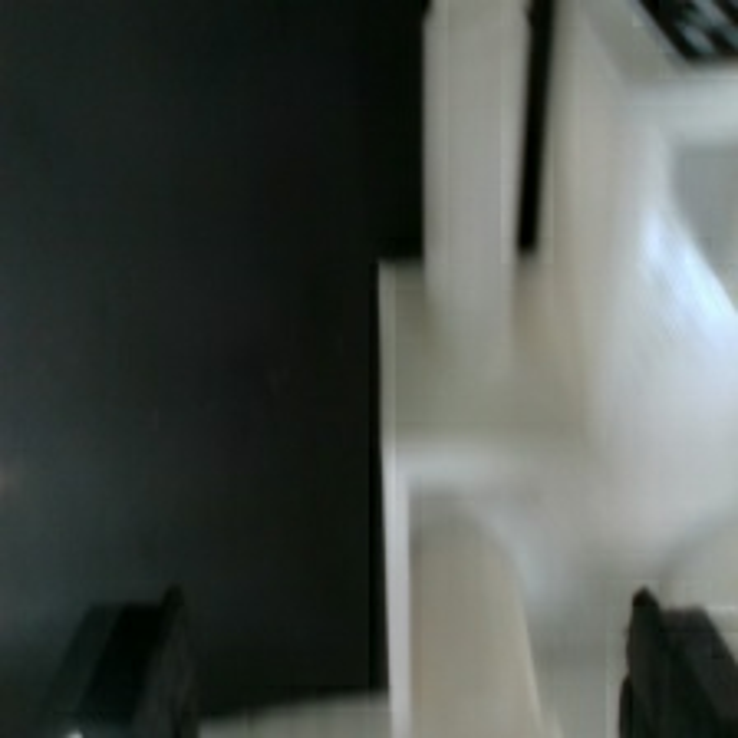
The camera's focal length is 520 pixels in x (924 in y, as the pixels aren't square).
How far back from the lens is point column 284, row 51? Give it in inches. 3.6 in
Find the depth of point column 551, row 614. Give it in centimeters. 14.1 cm
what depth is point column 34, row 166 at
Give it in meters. 0.097 m
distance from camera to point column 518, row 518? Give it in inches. 5.0 in
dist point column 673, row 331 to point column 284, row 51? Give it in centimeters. 8.5 cm
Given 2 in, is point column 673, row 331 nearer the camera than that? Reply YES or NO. NO
